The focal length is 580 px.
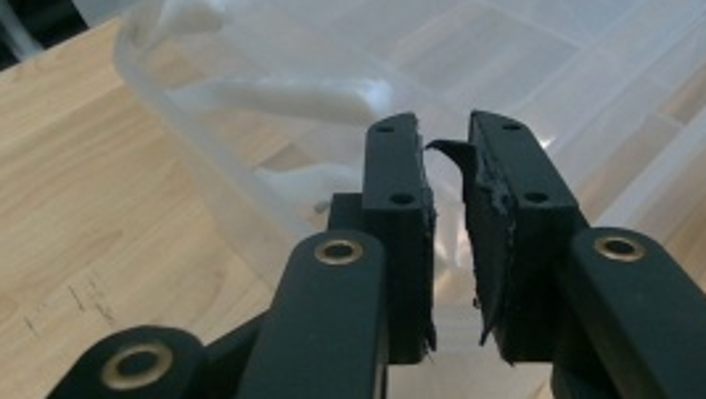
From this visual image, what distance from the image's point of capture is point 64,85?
14.88 inches

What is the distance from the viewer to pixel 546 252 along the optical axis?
8.3 centimetres

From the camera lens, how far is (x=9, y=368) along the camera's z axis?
25.3 centimetres

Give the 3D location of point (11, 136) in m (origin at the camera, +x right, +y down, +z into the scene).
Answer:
(-0.198, -0.038, 0.352)

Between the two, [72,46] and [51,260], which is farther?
[72,46]

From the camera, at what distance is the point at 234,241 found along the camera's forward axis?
0.883 feet

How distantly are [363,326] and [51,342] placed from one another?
0.238m

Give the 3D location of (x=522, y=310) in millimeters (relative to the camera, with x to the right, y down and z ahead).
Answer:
(26, 17, 86)

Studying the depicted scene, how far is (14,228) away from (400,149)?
26.9 centimetres

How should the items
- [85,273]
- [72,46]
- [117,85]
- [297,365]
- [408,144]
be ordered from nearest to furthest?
[297,365], [408,144], [85,273], [117,85], [72,46]

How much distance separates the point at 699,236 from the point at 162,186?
0.264 metres

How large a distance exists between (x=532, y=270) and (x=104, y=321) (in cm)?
22.7

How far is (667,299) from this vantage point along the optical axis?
65 millimetres

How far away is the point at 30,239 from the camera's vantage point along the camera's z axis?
0.299 meters

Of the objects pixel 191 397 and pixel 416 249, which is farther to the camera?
pixel 416 249

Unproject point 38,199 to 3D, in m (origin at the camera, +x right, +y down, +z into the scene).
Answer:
(-0.163, 0.000, 0.315)

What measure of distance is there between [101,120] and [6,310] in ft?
0.410

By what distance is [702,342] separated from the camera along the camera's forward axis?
5.8cm

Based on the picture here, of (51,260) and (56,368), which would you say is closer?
(56,368)

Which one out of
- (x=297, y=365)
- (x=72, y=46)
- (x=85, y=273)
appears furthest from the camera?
(x=72, y=46)

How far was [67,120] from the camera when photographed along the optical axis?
0.355 meters

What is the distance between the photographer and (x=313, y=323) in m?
0.066

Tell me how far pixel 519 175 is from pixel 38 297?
254 millimetres
